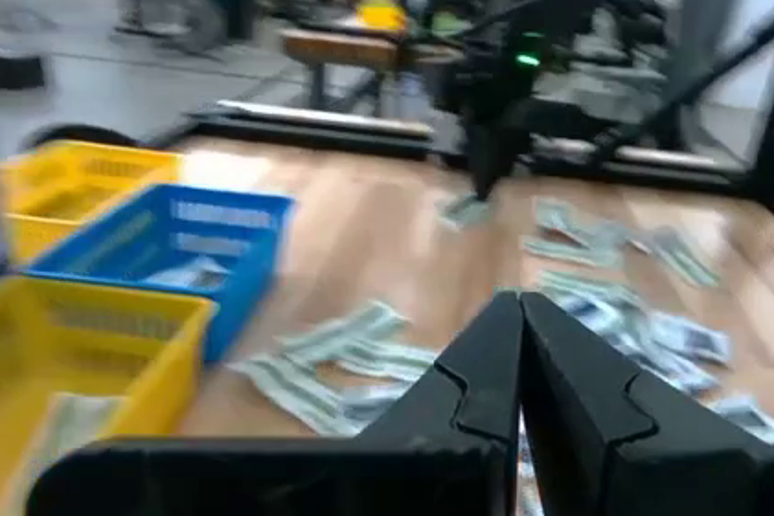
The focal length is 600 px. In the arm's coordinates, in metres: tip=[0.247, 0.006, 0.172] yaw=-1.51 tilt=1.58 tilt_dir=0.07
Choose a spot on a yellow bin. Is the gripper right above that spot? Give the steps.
Yellow bin: pixel (48, 338)
Spot straight below the gripper: below the picture
Gap right in the picture ≈ -0.230 m
Gap up in the picture ≈ 0.190 m
Picture right, in the arm's axes = (cos(yaw), sin(yaw)) = (cos(-1.51), sin(-1.51)) = (0.061, -0.998)
Picture up, in the arm's axes = (-sin(yaw), cos(yaw)) = (0.998, 0.061)
Move = gap right * picture right + gap up * picture up = -0.230 * (0.061, -0.998) + 0.190 * (0.998, 0.061) = (0.176, 0.241) m
Target = tip + move = (0.247, 0.006) + (0.176, 0.241) = (0.423, 0.247) m
Length of the move = sqrt(0.176^2 + 0.241^2) = 0.298 m
Lined up (within 0.02 m)? 0.298 >= 0.02, so no
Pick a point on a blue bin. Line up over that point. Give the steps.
Blue bin: pixel (179, 223)
Spot straight below the gripper: below the picture
Gap right in the picture ≈ -0.225 m
Gap up in the picture ≈ 0.339 m
Picture right, in the arm's axes = (cos(yaw), sin(yaw)) = (cos(-1.51), sin(-1.51)) = (0.061, -0.998)
Picture up, in the arm's axes = (-sin(yaw), cos(yaw)) = (0.998, 0.061)
Move = gap right * picture right + gap up * picture up = -0.225 * (0.061, -0.998) + 0.339 * (0.998, 0.061) = (0.325, 0.245) m
Target = tip + move = (0.247, 0.006) + (0.325, 0.245) = (0.572, 0.251) m
Length of the move = sqrt(0.325^2 + 0.245^2) = 0.407 m
Lined up to begin with (within 0.02 m)? 0.407 >= 0.02, so no
